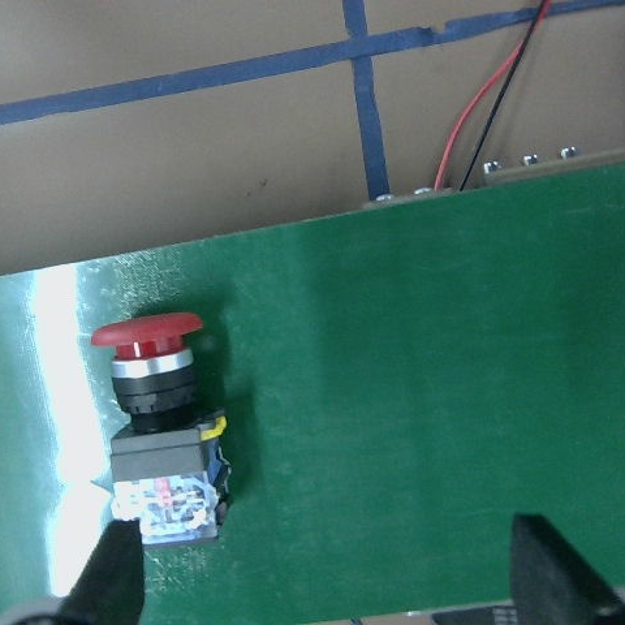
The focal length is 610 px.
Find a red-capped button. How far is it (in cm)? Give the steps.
Pixel: (155, 335)
Edges: (93, 344), (196, 330)
Span in pixels = √((196 − 93)² + (344 − 330)²) = 104 px
Real span ≈ 3.8 cm
Distance from the camera = focal length × real span ÷ span in pixels = 610 × 3.8 ÷ 104 = 22.3 cm
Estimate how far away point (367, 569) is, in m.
0.23
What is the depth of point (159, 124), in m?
0.30
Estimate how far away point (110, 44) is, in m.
0.31
